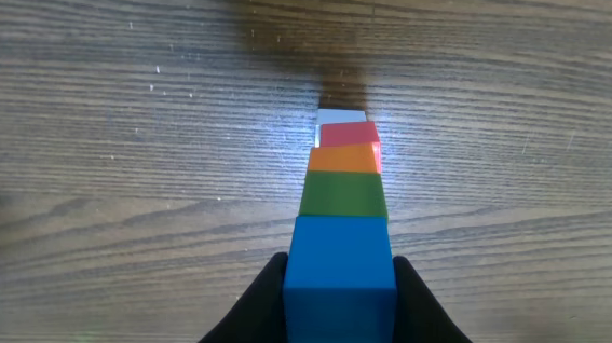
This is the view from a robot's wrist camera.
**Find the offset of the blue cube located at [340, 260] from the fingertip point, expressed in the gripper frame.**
0.0 centimetres to the right, 1.5 centimetres up, 1.0 centimetres back

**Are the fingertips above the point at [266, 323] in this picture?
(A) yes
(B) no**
A

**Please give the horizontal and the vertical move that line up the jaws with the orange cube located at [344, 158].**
0.1 centimetres to the right, 1.5 centimetres up

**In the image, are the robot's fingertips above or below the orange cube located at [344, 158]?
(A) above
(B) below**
B

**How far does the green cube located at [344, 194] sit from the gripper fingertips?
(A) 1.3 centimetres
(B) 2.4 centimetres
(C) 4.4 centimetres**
B

